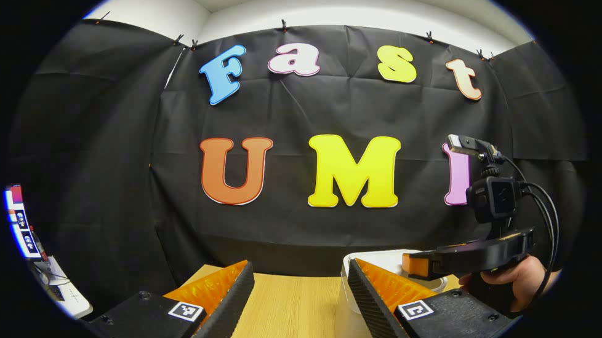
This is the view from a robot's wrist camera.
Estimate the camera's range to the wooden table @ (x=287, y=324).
28.7 centimetres
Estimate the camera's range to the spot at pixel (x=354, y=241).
54.4 centimetres
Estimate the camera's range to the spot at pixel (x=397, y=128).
54.9 centimetres
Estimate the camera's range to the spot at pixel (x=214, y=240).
56.4 centimetres
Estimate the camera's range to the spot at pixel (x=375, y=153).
54.9 centimetres
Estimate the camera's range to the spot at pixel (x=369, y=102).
55.6 centimetres
